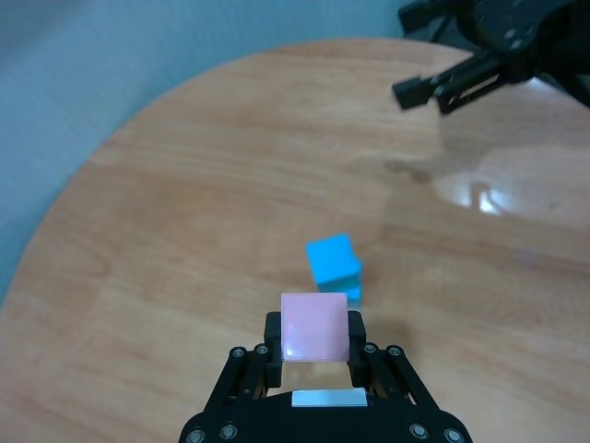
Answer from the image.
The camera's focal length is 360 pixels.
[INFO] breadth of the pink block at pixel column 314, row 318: 3.0 centimeters.
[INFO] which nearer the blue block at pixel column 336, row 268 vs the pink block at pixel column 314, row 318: The pink block.
